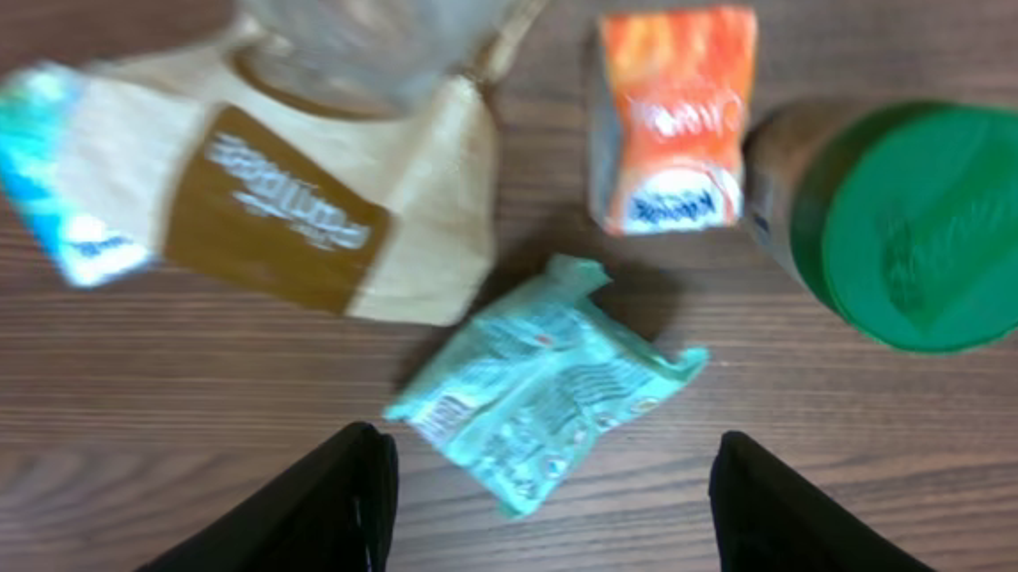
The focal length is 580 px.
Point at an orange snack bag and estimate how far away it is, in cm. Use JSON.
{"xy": [674, 73], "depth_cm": 18.7}
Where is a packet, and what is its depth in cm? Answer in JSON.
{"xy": [542, 375], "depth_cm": 23.2}
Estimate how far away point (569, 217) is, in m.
0.233
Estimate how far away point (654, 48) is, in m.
0.186
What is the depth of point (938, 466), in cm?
25.9
